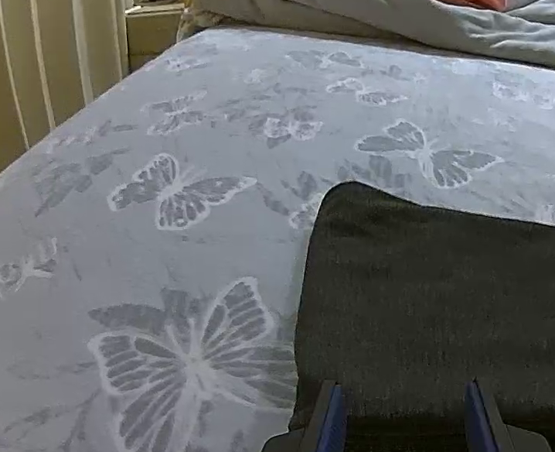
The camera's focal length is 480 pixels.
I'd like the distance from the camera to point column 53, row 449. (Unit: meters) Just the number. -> 0.215
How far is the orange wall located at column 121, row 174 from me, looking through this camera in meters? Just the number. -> orange wall not visible
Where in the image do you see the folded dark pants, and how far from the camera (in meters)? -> column 526, row 314, 0.233 metres
